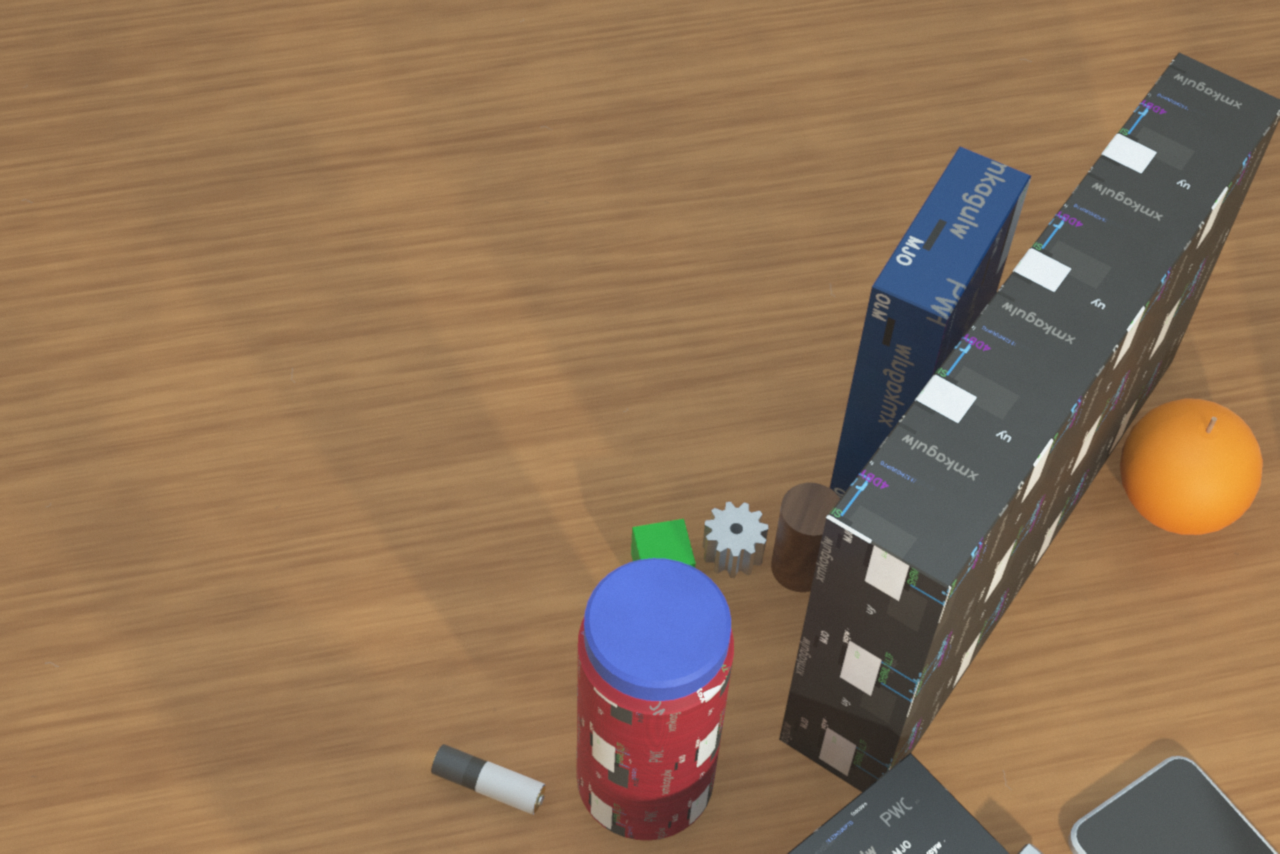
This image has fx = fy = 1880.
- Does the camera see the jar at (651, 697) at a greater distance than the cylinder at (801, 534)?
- No.
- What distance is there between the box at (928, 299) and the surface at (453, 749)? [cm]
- 28.9 cm.
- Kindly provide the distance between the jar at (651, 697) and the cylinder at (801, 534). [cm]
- 17.2 cm.
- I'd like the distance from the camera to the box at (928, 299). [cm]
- 77.8 cm.
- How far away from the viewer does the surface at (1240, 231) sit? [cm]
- 104.5 cm.
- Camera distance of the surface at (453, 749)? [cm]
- 84.0 cm.
